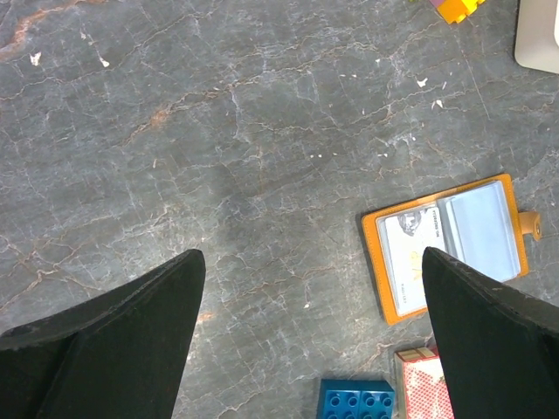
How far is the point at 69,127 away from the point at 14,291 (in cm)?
13.2

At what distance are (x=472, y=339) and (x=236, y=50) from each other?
11.41 inches

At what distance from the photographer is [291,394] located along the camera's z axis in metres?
0.335

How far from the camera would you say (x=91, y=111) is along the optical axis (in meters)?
0.308

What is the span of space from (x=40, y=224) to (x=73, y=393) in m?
0.277

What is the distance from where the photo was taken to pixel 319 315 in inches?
13.17

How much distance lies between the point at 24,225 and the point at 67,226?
30 mm

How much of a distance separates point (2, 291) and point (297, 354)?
0.778 feet

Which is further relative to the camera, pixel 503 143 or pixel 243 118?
pixel 503 143

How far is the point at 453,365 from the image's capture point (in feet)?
0.363

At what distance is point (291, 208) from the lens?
0.328 metres

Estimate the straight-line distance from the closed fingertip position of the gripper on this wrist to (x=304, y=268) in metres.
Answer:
0.185

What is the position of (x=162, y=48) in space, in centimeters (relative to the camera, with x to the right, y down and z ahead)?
(-9.3, -12.9, 31.1)

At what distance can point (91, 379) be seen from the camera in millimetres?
78

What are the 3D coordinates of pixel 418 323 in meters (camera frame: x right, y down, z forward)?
(0.132, 0.108, 0.345)

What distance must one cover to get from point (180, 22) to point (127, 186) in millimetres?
138

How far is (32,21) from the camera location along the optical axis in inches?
11.84

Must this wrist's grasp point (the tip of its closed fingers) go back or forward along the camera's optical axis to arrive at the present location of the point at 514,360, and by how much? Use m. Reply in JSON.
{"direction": "back", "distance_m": 0.073}

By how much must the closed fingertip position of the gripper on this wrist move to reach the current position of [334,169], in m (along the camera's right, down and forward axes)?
(0.035, -0.054, 0.181)

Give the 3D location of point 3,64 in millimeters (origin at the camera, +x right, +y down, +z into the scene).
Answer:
(-204, -108, 300)

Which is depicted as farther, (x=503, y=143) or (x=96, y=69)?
(x=503, y=143)

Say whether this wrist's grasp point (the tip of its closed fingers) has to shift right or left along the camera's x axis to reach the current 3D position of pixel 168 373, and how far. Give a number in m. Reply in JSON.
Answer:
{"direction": "left", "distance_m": 0.046}

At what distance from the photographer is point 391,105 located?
333mm

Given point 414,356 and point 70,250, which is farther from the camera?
point 414,356

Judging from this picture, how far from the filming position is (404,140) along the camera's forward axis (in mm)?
336
